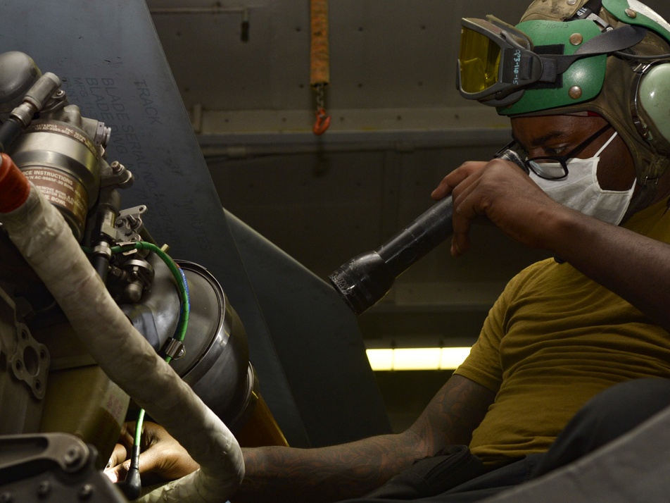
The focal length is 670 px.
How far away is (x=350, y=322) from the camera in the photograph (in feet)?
5.89

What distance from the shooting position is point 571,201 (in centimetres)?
121

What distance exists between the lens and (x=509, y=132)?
110 inches

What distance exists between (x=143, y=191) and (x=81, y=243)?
369 mm

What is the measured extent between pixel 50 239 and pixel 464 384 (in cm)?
102

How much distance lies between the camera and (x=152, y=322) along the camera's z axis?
101 cm

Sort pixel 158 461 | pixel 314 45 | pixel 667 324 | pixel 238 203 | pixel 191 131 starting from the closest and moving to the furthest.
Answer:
pixel 667 324, pixel 158 461, pixel 191 131, pixel 314 45, pixel 238 203

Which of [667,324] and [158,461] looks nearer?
[667,324]

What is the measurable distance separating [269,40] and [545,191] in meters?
1.67

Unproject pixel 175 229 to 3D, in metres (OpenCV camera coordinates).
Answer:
(-0.33, -0.05, 1.39)

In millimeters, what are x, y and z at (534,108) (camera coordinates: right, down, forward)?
(368, -263, 1233)

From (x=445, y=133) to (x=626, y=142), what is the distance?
158 centimetres

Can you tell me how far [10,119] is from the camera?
3.09 ft

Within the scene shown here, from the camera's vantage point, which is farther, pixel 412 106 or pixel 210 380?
pixel 412 106

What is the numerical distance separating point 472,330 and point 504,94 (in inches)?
94.3

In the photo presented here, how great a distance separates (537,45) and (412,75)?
1.49 meters

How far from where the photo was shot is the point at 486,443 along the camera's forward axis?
1.16 metres

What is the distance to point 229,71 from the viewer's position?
8.68 ft

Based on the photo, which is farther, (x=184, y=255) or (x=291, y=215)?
(x=291, y=215)

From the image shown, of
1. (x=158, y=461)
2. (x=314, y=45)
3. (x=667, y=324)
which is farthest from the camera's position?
(x=314, y=45)

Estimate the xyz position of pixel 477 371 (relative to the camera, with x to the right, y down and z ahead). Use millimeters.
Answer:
(300, 252, 1406)

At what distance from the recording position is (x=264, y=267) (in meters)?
1.74

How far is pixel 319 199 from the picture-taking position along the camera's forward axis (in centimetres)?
307
